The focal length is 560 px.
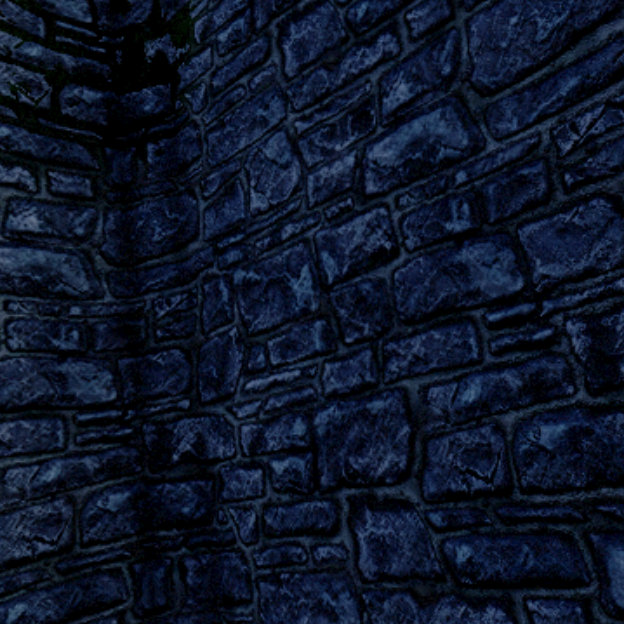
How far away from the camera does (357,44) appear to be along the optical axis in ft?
12.5

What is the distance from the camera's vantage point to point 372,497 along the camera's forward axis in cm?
343

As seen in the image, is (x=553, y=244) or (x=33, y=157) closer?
(x=553, y=244)

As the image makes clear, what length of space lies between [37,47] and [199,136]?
160 centimetres

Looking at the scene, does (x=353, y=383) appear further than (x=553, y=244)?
Yes

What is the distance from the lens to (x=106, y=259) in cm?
509

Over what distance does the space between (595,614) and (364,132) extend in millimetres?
3080

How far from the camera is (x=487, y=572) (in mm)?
2861

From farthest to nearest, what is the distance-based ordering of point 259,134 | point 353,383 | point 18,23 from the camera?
point 18,23 → point 259,134 → point 353,383

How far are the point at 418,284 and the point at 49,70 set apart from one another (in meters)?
3.98

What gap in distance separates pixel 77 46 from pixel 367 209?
352 centimetres

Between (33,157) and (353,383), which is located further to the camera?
(33,157)

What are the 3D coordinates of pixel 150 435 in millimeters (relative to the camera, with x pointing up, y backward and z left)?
(-995, -4784, 1245)

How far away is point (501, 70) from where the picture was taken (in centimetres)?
302

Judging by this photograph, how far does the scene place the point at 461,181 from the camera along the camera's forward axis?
3.15 m

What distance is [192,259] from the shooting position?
4.92m

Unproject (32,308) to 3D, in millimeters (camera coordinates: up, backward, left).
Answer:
(26, -4661, 2050)

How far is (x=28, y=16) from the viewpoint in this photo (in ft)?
17.4

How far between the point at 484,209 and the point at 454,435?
51.0 inches

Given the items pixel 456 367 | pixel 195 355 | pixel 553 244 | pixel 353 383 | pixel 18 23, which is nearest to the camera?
pixel 553 244

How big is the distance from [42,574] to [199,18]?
4553 millimetres

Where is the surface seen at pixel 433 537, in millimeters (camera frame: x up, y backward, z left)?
(-1295, -3108, -711)

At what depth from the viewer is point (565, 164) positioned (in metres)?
2.72
